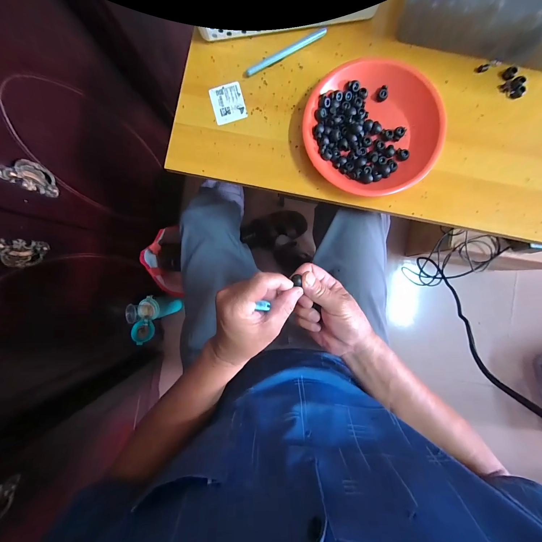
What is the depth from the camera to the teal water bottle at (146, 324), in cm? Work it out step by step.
Edges: (179, 298), (134, 343)
True size across the line of sight ≈ 18.7 cm
Size in pixels = √((179 - 134)² + (343 - 298)²) = 64 px
Focal length ≈ 250 px
Distance from the camera = focal length × true size / size in pixels = 250 × 18.7 / 64 = 73.0 cm
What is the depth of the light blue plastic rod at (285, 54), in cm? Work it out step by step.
Edges: (244, 75), (327, 30)
True size across the line of sight ≈ 14.4 cm
Size in pixels = √((327 - 244)² + (75 - 30)²) = 94 px
Distance from the camera = focal length × true size / size in pixels = 250 × 14.4 / 94 = 38.3 cm
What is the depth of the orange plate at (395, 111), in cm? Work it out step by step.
Edges: (301, 127), (446, 127)
True size across the line of sight ≈ 21.3 cm
Size in pixels = 446 - 301 = 145 px
Distance from the camera = focal length × true size / size in pixels = 250 × 21.3 / 145 = 36.7 cm
